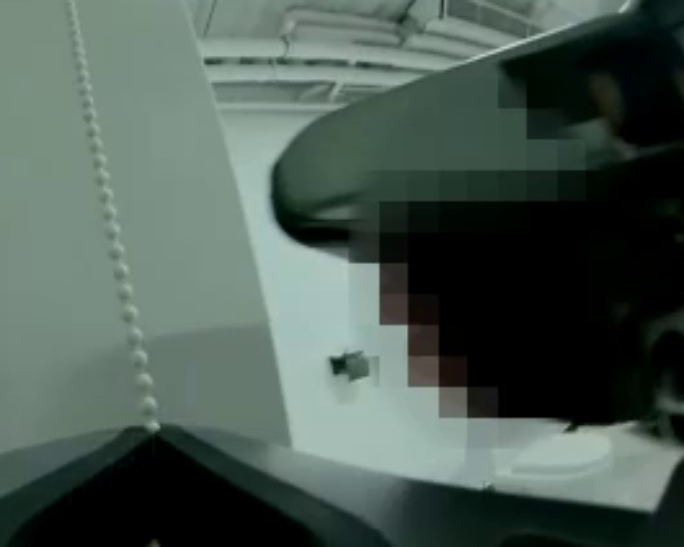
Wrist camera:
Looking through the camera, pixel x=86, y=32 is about 0.18 metres away.
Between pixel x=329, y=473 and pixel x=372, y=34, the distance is 2.50 metres.
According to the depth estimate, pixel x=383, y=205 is 0.10 metres from the camera.
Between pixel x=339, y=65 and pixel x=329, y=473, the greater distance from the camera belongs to pixel x=339, y=65.
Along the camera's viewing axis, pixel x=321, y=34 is 1.97 metres out.
